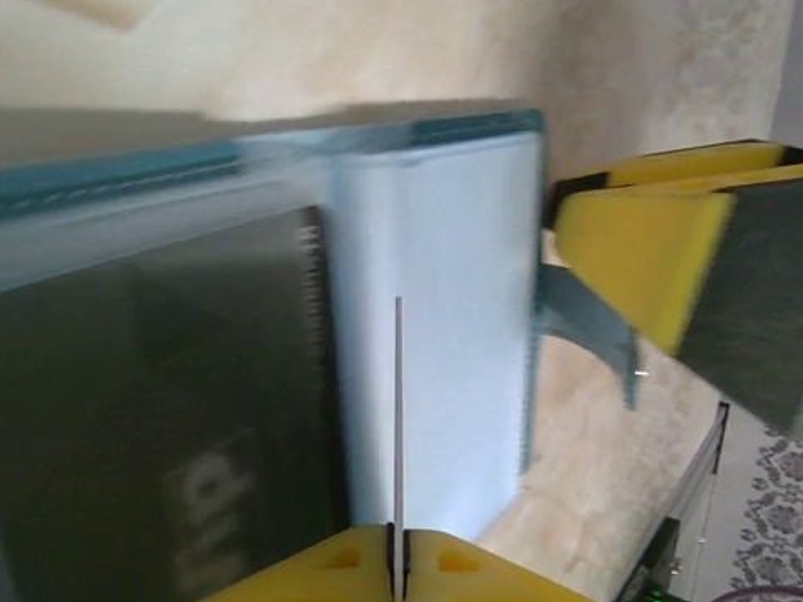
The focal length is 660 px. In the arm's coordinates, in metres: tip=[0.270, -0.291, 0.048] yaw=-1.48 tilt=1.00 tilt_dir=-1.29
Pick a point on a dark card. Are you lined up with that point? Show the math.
Dark card: at (142, 454)
Going straight down, the gripper lands at: (268, 508)
Offset right in the image ~ -0.021 m
Offset up in the image ~ 0.019 m
Image right, in the arm's axes = (cos(yaw), sin(yaw)) = (cos(-1.48), sin(-1.48)) = (0.091, -0.996)
Image up, in the arm's axes = (-sin(yaw), cos(yaw)) = (0.996, 0.091)
Move = offset right * image right + offset up * image up = -0.021 * (0.091, -0.996) + 0.019 * (0.996, 0.091) = (0.017, 0.023) m
Goal = tip + move = (0.270, -0.291) + (0.017, 0.023) = (0.287, -0.268) m
Distance to move = sqrt(0.017**2 + 0.023**2) = 0.029 m
Lined up (within 0.02 m)? 0.029 >= 0.02, so no
